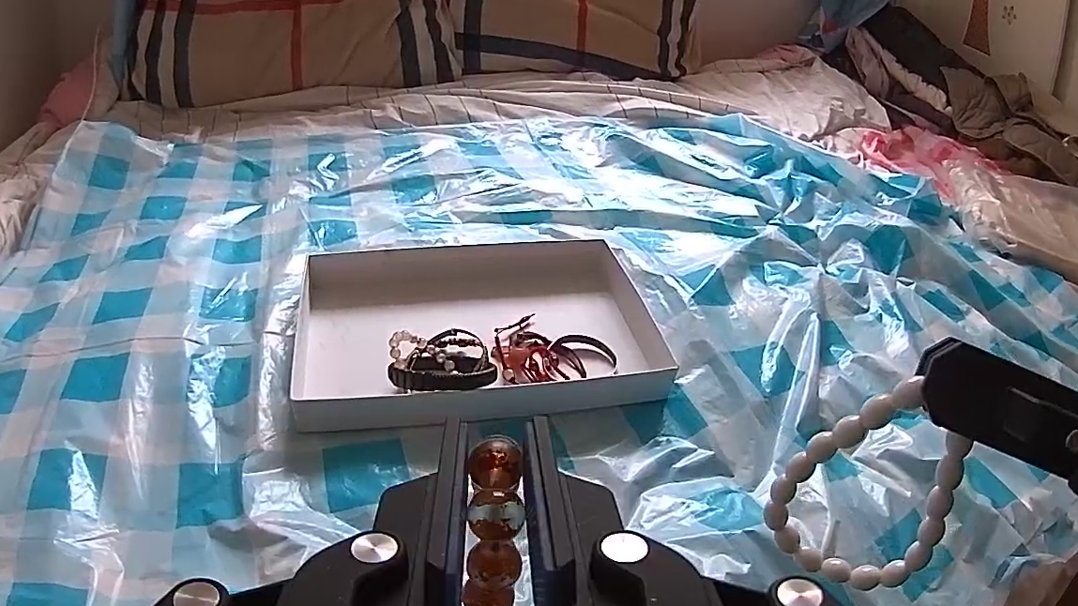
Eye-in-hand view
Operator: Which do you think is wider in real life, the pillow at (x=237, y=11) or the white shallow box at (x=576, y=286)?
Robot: The pillow.
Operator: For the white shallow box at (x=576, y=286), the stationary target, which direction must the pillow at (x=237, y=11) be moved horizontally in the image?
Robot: Right.
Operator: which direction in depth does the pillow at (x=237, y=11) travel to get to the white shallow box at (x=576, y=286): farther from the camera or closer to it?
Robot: Closer.
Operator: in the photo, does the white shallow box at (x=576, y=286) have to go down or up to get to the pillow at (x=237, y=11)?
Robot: Up.
